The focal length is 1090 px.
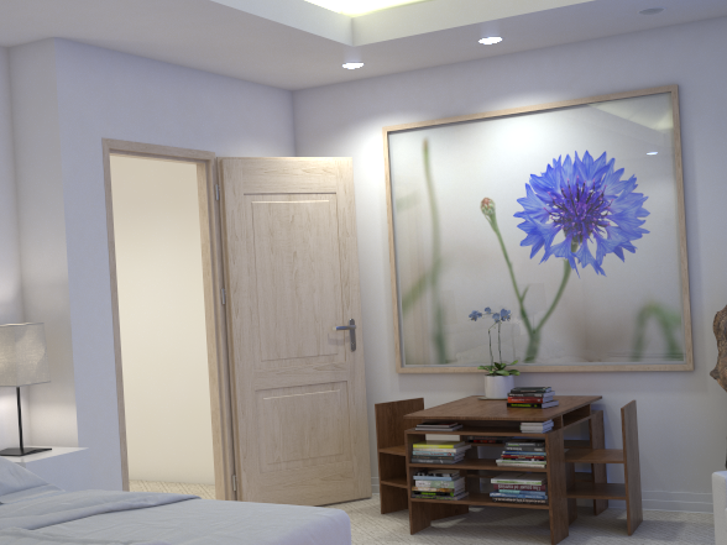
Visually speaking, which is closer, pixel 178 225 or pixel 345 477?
pixel 345 477

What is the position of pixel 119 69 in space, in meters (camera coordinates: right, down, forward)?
(-1.22, -1.01, 5.39)

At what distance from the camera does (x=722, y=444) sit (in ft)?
18.7

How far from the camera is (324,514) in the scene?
12.0ft

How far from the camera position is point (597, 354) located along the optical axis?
5977mm

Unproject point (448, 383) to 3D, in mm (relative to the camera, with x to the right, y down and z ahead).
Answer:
(486, 646, 6394)

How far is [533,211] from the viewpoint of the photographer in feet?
20.1

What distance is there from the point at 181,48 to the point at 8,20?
1.01 m

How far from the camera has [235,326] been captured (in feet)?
19.8

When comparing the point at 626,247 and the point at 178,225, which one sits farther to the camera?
the point at 178,225

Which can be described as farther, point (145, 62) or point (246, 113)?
point (246, 113)

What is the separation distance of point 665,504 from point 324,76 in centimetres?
303

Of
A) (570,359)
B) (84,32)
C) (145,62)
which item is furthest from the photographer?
(570,359)

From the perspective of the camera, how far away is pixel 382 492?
19.8 feet

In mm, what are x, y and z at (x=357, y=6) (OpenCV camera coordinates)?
(-33, -1396, 5803)

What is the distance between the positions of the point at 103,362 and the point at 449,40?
241cm

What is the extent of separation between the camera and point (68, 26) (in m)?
4.83

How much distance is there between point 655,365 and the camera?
582cm

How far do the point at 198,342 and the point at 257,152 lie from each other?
4.86 feet

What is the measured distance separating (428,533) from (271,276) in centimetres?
168

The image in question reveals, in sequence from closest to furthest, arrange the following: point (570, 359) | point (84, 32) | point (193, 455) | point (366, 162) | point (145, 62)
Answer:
point (84, 32), point (145, 62), point (570, 359), point (366, 162), point (193, 455)

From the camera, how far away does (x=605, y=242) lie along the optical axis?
595cm

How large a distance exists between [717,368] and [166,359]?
11.8ft
